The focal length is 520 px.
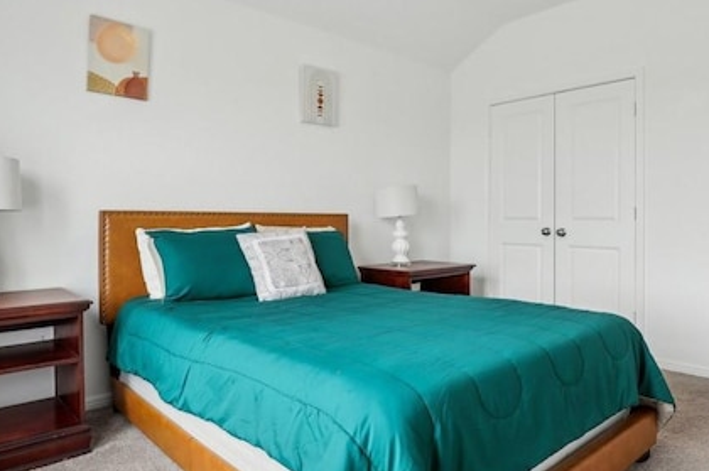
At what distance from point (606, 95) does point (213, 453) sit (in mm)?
3581

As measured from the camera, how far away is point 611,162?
12.6 feet

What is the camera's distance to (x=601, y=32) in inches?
150

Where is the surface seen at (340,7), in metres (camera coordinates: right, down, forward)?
(-0.10, -1.65, 3.75)

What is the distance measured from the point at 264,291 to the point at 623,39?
10.3ft

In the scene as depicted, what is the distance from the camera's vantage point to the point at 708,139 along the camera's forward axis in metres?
3.35

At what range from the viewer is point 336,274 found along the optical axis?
326 cm

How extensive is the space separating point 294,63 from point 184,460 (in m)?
2.74

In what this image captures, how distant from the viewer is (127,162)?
3.05 m

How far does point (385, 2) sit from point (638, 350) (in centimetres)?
292

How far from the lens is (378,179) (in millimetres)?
4395

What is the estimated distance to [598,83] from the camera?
387 centimetres

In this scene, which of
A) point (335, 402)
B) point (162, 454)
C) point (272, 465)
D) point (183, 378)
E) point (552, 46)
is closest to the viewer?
point (335, 402)

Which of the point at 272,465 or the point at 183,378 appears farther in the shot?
the point at 183,378

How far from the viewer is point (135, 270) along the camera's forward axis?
2.98m

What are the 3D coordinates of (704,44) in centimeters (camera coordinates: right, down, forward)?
(231, -126, 333)

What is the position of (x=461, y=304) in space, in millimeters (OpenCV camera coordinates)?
(523, 334, 2531)

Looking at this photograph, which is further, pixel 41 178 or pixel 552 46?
pixel 552 46

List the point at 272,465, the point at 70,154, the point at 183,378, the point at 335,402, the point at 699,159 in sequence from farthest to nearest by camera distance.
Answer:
1. the point at 699,159
2. the point at 70,154
3. the point at 183,378
4. the point at 272,465
5. the point at 335,402

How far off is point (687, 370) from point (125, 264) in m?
3.63

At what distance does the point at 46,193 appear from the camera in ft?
9.11

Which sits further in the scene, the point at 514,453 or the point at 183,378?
the point at 183,378

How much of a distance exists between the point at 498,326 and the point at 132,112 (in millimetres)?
2370
